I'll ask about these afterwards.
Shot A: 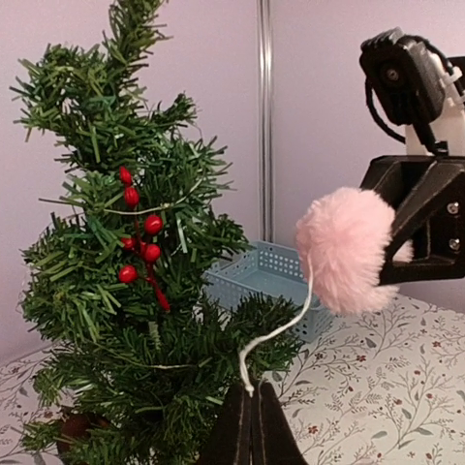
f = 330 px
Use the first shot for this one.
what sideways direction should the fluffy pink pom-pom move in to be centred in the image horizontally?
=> left
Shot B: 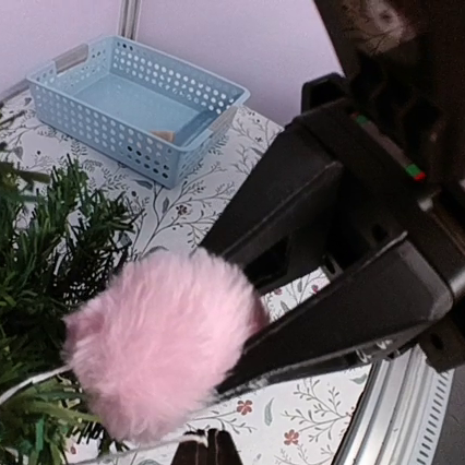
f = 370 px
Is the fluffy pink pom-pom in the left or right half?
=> left
